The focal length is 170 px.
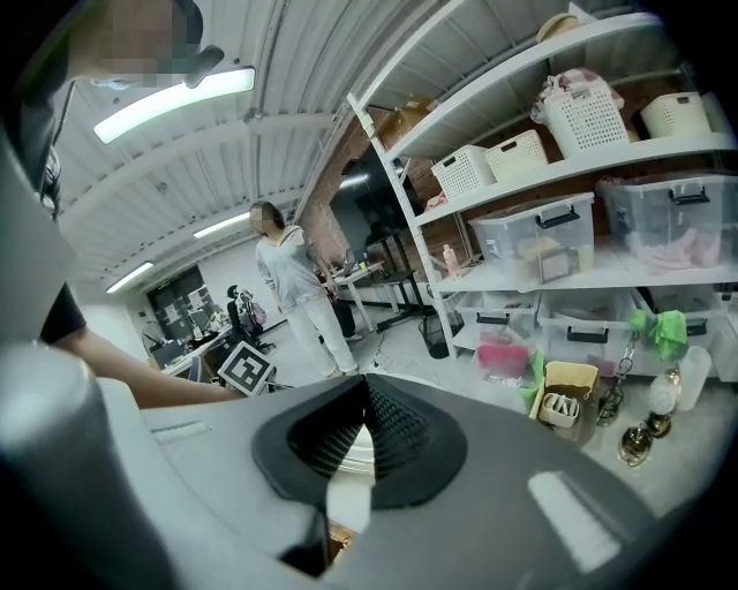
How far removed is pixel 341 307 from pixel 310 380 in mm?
899

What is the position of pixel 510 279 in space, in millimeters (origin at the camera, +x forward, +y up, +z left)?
(632, 43, -636)

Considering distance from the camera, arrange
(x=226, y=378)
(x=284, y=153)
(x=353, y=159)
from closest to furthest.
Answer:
(x=226, y=378) < (x=353, y=159) < (x=284, y=153)

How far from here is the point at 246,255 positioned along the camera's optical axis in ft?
13.005

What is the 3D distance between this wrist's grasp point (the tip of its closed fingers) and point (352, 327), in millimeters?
2049

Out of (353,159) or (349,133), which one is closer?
(353,159)

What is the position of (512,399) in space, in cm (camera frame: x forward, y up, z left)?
(60.5, -52.8, -70.9)

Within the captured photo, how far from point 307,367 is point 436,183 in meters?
2.334

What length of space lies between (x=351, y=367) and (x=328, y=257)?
2.717 metres

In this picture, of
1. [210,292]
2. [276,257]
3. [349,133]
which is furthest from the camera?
[210,292]

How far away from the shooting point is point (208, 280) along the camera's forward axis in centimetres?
355.9

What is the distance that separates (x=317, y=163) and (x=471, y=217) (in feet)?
7.527

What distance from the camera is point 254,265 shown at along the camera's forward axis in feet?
13.355

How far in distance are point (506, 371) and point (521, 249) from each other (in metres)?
0.660

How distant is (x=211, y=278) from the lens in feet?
11.806

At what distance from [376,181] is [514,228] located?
1.083 meters

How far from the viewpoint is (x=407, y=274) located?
1534 millimetres

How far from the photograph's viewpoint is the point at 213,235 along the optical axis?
308.8cm

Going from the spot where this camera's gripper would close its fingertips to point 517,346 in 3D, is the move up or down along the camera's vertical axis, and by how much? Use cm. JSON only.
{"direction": "down", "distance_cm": 23.9}

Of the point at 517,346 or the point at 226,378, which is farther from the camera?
the point at 517,346

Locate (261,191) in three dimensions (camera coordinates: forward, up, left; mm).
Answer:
(2781, 1851, 1956)

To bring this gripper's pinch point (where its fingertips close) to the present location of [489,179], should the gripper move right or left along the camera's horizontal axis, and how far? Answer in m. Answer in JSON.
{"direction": "right", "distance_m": 0.589}

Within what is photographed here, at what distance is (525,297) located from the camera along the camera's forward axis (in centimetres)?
81.8

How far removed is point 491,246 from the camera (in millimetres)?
727

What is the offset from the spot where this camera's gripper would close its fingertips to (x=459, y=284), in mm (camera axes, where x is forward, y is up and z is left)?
(790, 82, -533)

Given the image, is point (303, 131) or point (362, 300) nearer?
point (303, 131)

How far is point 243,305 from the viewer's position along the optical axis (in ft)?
8.953
